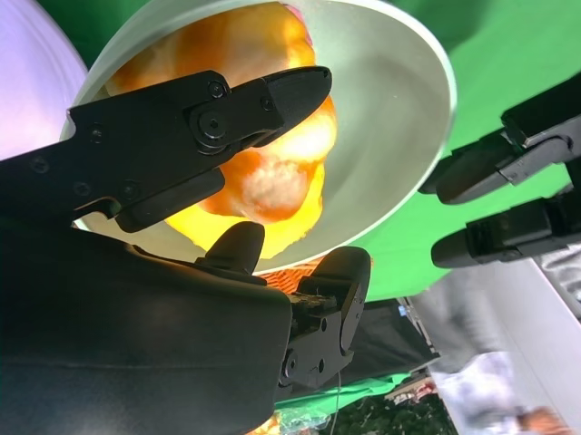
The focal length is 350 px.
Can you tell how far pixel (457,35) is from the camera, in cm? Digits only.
26.3
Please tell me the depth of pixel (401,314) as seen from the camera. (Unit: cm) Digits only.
117.4
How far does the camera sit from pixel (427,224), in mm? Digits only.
521
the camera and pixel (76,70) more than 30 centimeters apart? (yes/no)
no
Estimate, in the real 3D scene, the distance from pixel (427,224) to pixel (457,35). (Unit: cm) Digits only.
30.6
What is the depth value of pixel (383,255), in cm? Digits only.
55.8
